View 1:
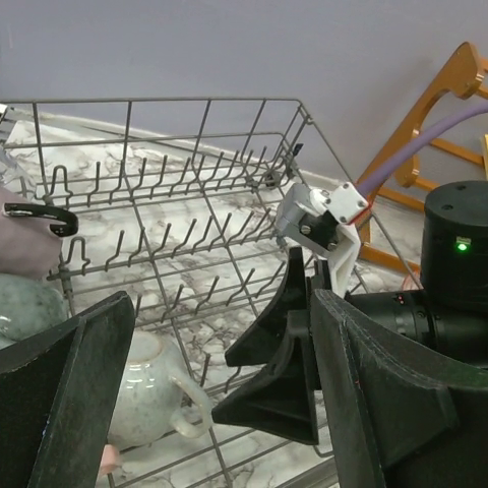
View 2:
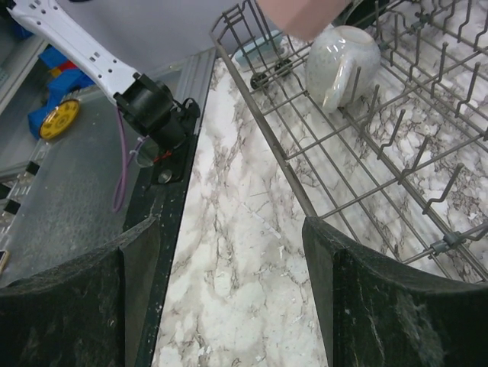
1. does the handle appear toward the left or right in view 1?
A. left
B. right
A. left
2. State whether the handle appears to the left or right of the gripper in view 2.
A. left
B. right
B. right
